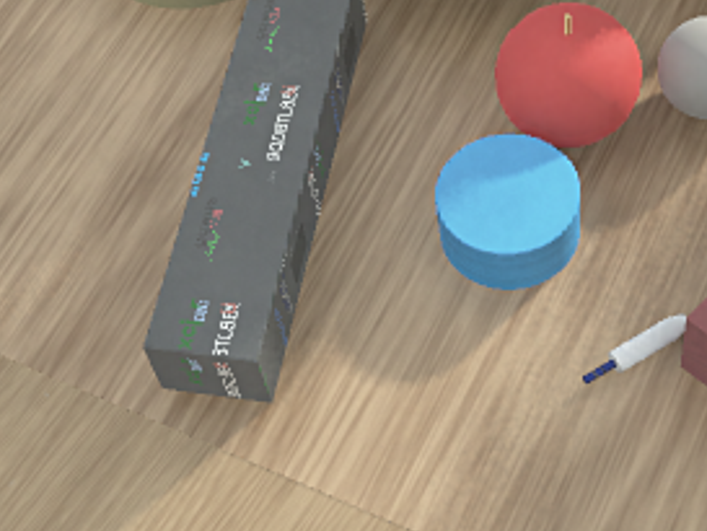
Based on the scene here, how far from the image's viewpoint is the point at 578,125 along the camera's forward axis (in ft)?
2.052

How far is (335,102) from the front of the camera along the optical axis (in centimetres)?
66.3

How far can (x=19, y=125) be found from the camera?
27.62 inches

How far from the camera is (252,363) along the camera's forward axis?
1.924 feet

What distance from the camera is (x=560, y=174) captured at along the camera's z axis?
620 millimetres
